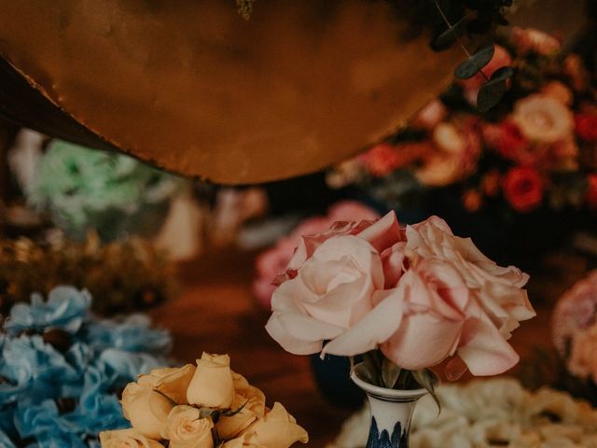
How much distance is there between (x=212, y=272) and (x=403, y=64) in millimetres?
882

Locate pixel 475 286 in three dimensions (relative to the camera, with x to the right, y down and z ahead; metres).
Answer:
(0.10, 0.03, 0.36)

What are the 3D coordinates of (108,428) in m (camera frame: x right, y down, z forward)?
(-0.17, 0.18, 0.57)

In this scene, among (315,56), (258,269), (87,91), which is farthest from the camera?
(258,269)

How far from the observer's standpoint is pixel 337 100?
57cm

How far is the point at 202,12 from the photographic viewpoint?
0.49 m

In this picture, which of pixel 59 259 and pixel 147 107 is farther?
pixel 59 259

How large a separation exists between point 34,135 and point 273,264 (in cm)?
67

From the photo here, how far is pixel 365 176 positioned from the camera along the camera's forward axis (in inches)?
53.3

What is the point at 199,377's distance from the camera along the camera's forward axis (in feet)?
1.34

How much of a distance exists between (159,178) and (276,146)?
0.61 metres

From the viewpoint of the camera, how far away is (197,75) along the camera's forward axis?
511 millimetres

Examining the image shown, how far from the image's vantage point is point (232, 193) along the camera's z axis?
6.30ft

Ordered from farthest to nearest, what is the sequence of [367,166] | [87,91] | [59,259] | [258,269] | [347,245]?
[367,166], [258,269], [59,259], [87,91], [347,245]

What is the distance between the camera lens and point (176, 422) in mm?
389

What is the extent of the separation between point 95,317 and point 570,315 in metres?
0.58

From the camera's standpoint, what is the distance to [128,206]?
111 cm

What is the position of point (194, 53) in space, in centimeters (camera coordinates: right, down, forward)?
(-8, -13, 50)

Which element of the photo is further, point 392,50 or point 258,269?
point 258,269

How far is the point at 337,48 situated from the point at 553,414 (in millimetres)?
451

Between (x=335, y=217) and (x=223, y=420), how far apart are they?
79cm

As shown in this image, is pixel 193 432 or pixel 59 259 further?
pixel 59 259

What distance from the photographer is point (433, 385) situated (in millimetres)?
390
